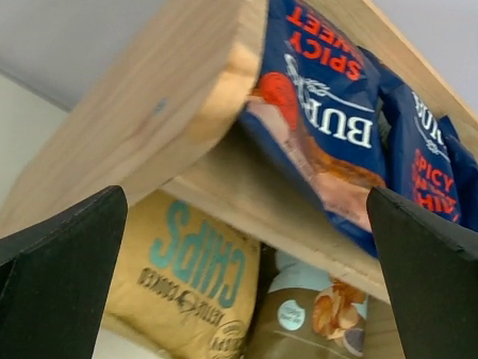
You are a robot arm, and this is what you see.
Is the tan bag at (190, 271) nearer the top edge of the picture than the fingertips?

No.

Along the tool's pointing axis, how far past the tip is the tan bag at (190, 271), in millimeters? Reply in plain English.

Ignoring sideways offset, the tan bag at (190, 271) is ahead of the fingertips along the gripper's axis by 57mm.

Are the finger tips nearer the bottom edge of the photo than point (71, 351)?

No.

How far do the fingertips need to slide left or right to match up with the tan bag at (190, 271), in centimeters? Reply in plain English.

The off-center distance of the tan bag at (190, 271) from the gripper centerline is 5.1cm to the left.

